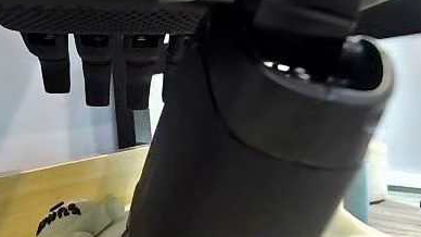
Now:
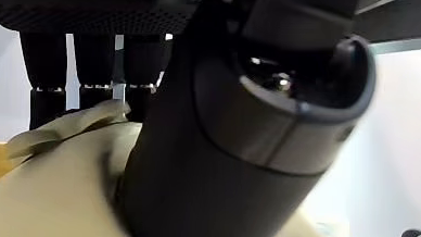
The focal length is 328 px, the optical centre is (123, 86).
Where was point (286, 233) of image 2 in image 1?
[332, 221]
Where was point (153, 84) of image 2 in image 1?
hidden
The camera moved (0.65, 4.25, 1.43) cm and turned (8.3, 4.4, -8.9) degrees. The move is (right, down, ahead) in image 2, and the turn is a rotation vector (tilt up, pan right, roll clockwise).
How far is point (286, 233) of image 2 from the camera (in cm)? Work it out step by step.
In image 1: (332, 221)
Lens distortion: small
Without the rotation = (332, 221) rotated by (-8.3, -4.4, 8.9) degrees = (286, 304)
Parallax in y = 304 - 233 = 71 px
Pixels from centre = 304 - 86 = 218 px
Depth = (focal length · move down - pixels from centre · move ahead) / parallax = (328 · 4.25 - 218 · 1.43) / 71 = (1394 - 311.74) / 71 = 1082.26 / 71 = 15.2 cm
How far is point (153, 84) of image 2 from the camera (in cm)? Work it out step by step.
In image 1: hidden, so can't triangulate
Depth ≈ 14.3 cm
